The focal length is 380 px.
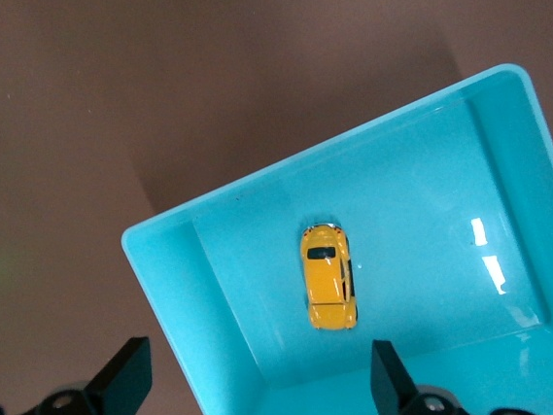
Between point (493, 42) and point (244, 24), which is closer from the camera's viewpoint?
point (493, 42)

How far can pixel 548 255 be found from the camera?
293 millimetres

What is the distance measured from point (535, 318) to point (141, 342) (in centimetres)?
34.6

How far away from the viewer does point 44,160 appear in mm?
449

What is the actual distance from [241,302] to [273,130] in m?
0.187

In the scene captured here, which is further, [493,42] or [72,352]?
[72,352]

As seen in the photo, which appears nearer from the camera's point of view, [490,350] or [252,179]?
[252,179]

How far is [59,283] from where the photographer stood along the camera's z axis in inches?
18.87

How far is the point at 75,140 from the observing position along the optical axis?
432mm

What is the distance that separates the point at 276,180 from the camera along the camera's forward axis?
1.230ft

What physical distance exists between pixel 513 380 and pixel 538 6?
0.297 meters

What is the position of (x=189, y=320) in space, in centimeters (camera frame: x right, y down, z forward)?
(-8.1, 10.4, 34.9)

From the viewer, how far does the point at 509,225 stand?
1.065 feet

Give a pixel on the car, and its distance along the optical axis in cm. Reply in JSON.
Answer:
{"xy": [328, 290], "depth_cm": 34.6}

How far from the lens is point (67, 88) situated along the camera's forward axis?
42.2cm

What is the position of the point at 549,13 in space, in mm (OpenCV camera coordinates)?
(217, -155, 291)

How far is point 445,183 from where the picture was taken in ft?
1.093

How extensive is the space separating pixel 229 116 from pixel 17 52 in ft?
0.865
